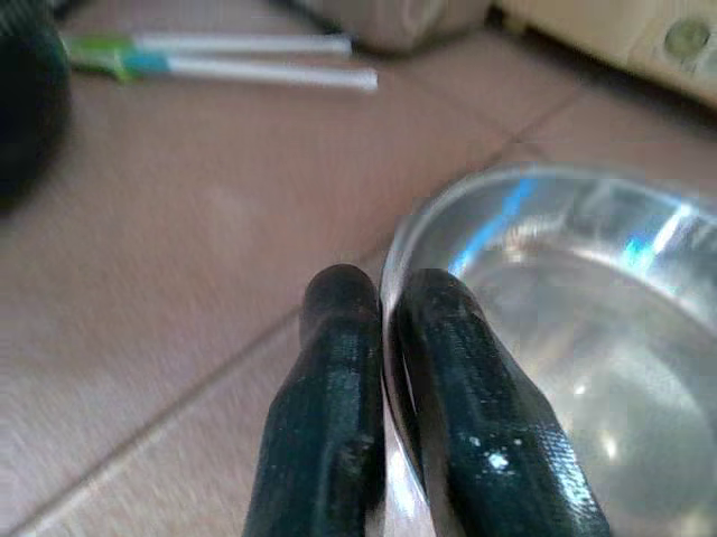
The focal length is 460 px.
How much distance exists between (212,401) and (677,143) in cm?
28.4

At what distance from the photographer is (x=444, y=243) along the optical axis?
0.157 meters

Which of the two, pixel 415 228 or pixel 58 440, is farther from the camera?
pixel 415 228

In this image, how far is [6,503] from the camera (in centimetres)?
10.2

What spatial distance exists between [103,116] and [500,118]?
19.1 cm

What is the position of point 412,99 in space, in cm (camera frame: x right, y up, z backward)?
(2.7, 8.9, -23.7)

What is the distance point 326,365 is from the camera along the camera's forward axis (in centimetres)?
6.4

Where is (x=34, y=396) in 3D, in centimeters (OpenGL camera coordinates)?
(-8.5, -3.4, -11.7)

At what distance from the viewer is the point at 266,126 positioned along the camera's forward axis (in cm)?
20.1

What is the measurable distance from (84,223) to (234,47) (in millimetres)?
128

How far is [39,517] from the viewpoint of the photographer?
102 millimetres

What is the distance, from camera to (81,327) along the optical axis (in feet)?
0.428

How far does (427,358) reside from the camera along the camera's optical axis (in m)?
0.070

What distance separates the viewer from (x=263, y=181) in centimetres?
18.0

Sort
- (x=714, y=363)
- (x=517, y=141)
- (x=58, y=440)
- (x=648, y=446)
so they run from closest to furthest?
(x=58, y=440), (x=648, y=446), (x=714, y=363), (x=517, y=141)

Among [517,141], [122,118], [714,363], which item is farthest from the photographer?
[517,141]

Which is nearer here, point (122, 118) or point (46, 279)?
point (46, 279)

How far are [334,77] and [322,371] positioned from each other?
195 millimetres

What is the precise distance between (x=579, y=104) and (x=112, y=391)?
27.8cm

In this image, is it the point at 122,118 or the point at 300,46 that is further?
the point at 300,46

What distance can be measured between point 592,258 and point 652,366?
0.047 m

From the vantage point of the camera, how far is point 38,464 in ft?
0.353

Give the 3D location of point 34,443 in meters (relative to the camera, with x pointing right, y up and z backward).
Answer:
(-0.080, -0.043, -0.110)
